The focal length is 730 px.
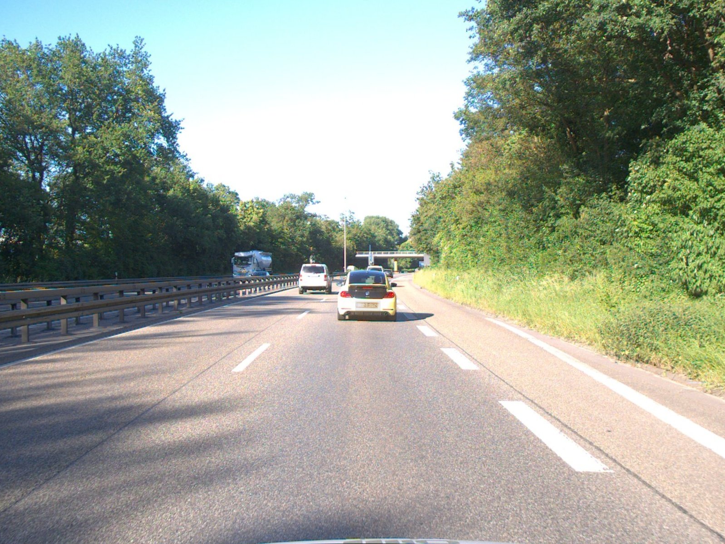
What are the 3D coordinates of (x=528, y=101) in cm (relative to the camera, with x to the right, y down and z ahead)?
(635, -620, 2789)

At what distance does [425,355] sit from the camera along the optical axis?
1313 centimetres

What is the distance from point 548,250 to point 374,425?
2871cm

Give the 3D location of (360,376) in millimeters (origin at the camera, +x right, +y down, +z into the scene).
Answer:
(-26, 1427, 10429)

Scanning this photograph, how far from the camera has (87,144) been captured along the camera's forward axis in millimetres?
56760

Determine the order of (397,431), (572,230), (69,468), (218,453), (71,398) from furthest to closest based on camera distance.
1. (572,230)
2. (71,398)
3. (397,431)
4. (218,453)
5. (69,468)

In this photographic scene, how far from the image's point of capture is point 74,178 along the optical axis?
57484mm

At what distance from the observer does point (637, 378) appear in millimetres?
10689

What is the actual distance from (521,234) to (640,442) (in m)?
32.6

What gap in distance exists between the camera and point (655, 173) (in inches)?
795

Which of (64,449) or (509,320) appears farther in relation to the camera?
(509,320)

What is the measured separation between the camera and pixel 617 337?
13447 mm

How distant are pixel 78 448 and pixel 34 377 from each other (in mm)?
4272

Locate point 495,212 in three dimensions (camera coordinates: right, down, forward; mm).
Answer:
(7896, -3352, 43280)

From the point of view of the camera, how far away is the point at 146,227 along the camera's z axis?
3007 inches

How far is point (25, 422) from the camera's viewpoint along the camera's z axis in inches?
280

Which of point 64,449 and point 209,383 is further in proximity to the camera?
point 209,383

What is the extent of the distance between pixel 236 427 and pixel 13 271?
1884 inches

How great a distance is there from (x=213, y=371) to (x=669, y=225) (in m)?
15.3

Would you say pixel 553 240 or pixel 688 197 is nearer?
pixel 688 197

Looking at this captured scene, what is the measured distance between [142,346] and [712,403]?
9888mm

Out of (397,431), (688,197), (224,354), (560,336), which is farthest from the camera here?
(688,197)

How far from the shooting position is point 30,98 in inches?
2151
